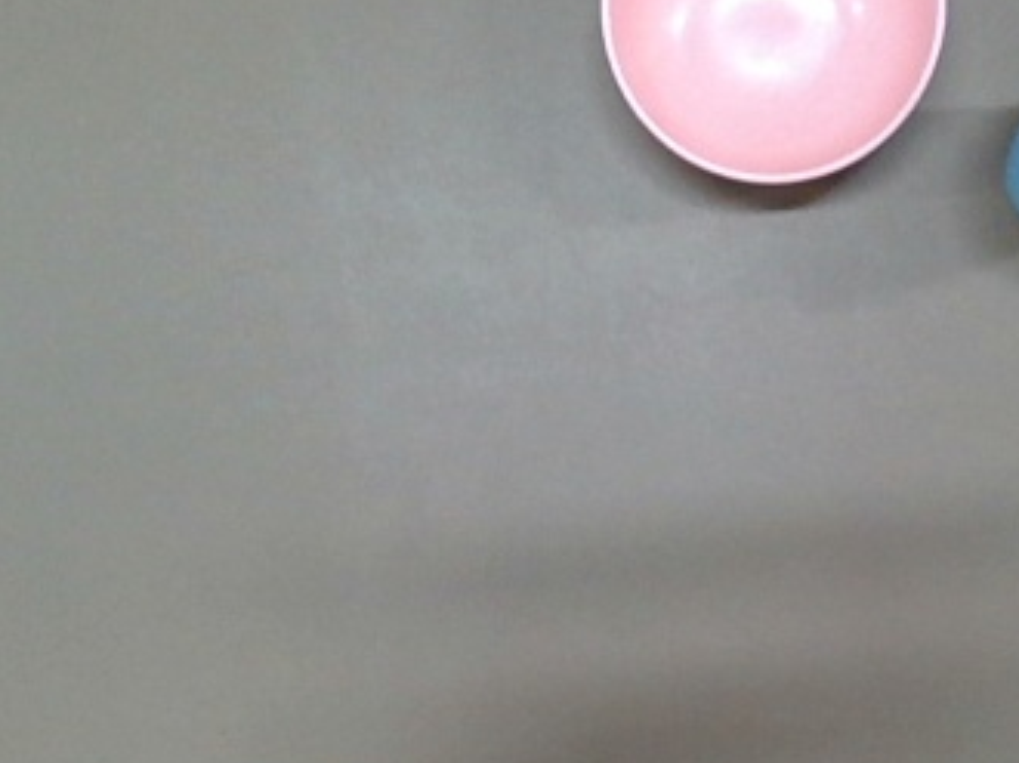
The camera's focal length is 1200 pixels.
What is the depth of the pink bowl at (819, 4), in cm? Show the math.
True span ≈ 13.4 cm
Edges: (603, 4), (943, 4)
Span in pixels = 943 - 603 = 340 px
Distance = focal length × true span / span in pixels = 1200 × 13.4 / 340 = 47.3 cm
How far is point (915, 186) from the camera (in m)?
0.527
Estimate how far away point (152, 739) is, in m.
0.563
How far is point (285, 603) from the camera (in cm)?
55.4
